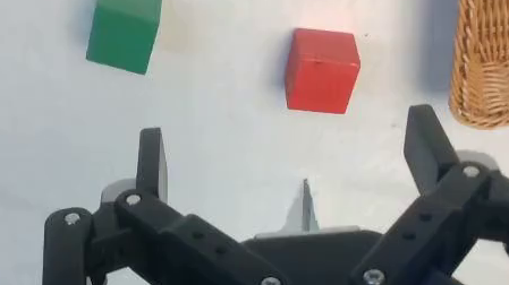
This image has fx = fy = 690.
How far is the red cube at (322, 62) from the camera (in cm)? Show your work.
Real span ≈ 6.7 cm
Opposite edges: (318, 112), (326, 31)
Span in the image = sqrt((326 - 318)^2 + (112 - 31)^2) = 81 px
Distance = focal length * real span / span in the image = 690 * 6.7 / 81 = 57.1 cm
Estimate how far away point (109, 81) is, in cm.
62.3
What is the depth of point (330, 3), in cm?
56.4
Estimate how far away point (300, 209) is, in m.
0.728
